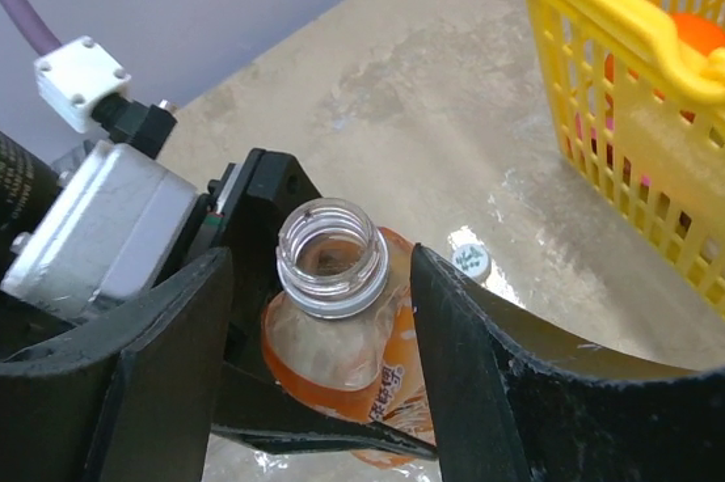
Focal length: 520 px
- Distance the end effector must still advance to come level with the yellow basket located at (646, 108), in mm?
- Roughly 104 mm.
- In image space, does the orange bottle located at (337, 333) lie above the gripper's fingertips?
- No.
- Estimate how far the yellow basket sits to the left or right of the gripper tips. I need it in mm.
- Right 154 mm.
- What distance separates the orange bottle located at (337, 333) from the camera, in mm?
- Roughly 152 mm.
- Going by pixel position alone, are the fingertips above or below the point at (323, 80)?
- Below.
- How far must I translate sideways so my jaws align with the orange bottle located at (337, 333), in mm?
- Right 6 mm.
